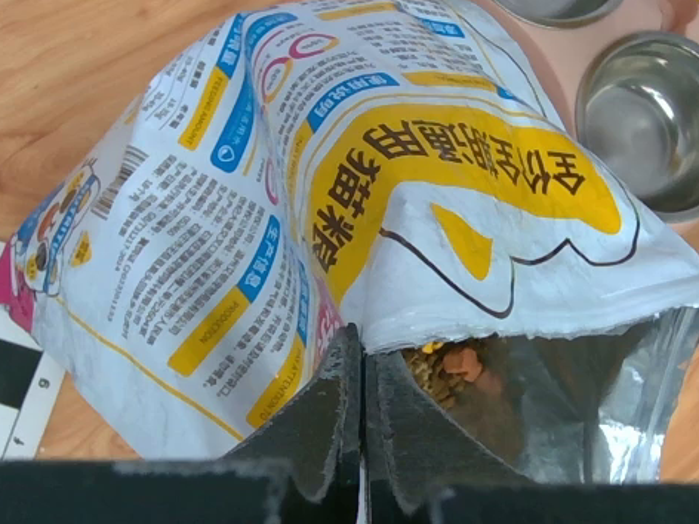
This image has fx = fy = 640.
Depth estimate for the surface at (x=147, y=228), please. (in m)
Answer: 0.251
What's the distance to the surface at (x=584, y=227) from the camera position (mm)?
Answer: 210
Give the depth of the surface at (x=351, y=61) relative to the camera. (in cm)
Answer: 21.2
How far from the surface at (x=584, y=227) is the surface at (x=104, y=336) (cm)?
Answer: 18.3
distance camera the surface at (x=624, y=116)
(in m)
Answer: 0.470
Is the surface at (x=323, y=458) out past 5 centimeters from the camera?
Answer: yep
